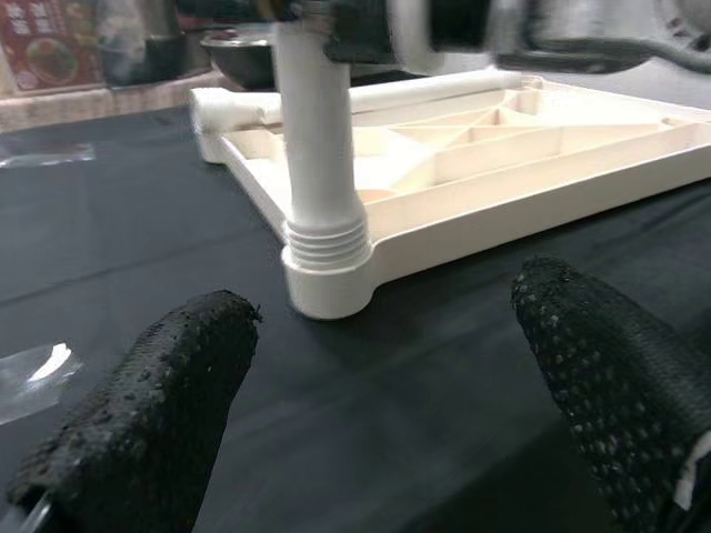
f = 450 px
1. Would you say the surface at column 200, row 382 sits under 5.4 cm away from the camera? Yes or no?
no
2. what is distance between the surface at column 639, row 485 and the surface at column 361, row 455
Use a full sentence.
The distance from the surface at column 639, row 485 to the surface at column 361, row 455 is 15 cm.
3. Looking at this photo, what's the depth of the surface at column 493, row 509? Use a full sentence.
Seen from the camera, the surface at column 493, row 509 lies at a depth of 19 cm.
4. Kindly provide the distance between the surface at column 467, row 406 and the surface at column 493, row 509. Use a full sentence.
A string stretched from the surface at column 467, row 406 to the surface at column 493, row 509 would measure 5 cm.
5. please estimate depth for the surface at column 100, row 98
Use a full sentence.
The distance from the camera to the surface at column 100, row 98 is 102 cm.
